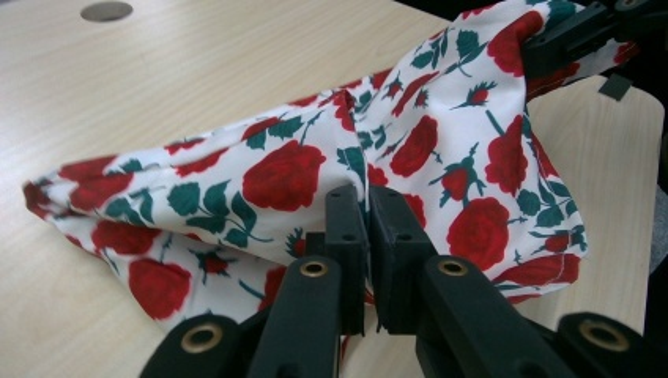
How far is the spot at (300, 300) from me, looking through this camera (centimeters)?
around 6.2 cm
please estimate depth for the spot at (389, 133)
(Unit: centimeters)
around 20.5 cm
i need the depth for the spot at (136, 274)
(Unit: centimeters)
around 17.5 cm
Distance of the spot at (2, 226) from the lens (centimeters)?
around 19.4 cm
